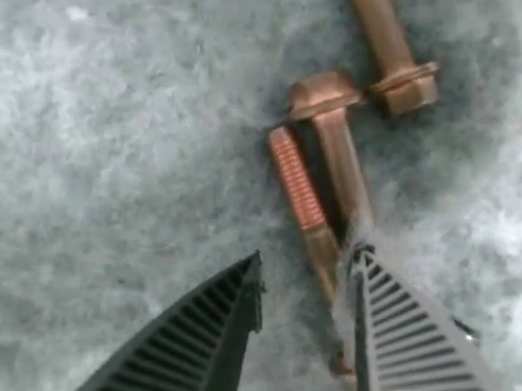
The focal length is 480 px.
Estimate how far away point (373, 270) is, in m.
0.117
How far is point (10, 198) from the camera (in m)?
0.125
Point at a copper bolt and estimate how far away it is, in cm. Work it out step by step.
Location: (316, 234)
Opposite edges: (278, 128), (335, 285)
Apparent size = sqrt((335 - 278)^2 + (285 - 128)^2) = 167 px
Actual size: about 4.5 cm
Depth = focal length * actual size / apparent size = 480 * 4.5 / 167 = 12.9 cm
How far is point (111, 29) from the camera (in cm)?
12.5
